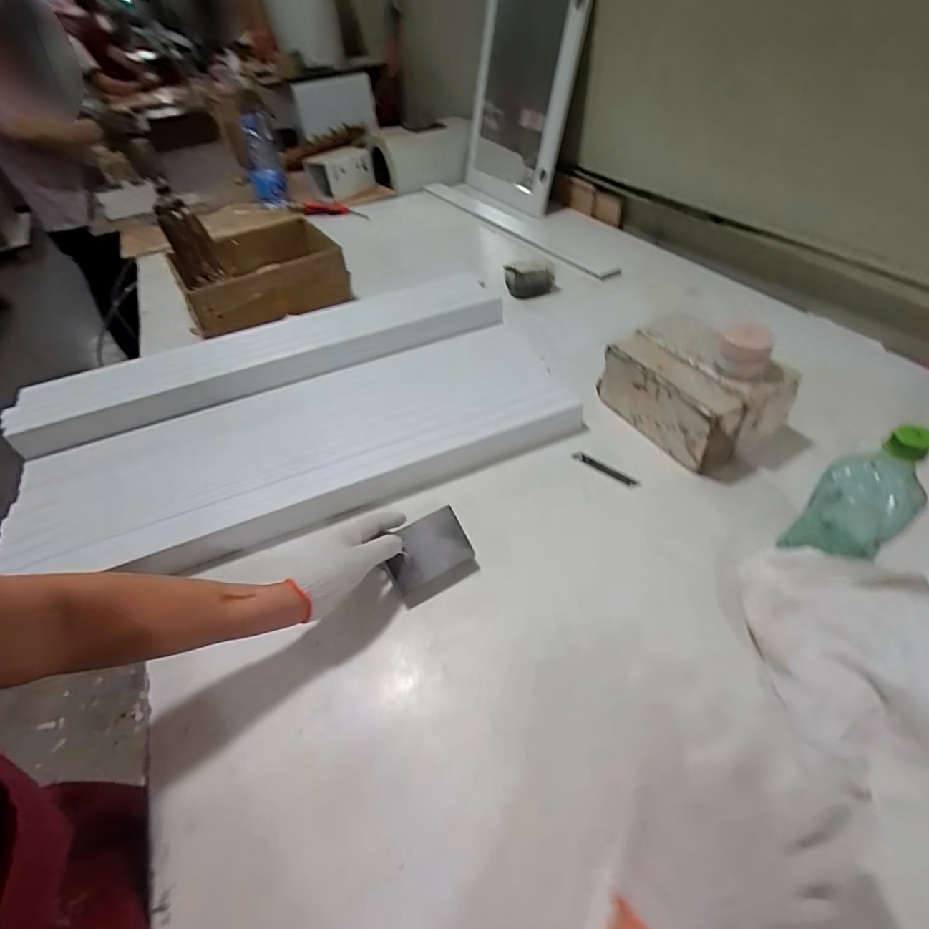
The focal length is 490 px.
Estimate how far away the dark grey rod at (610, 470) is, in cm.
67.8
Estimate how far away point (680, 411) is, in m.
0.662
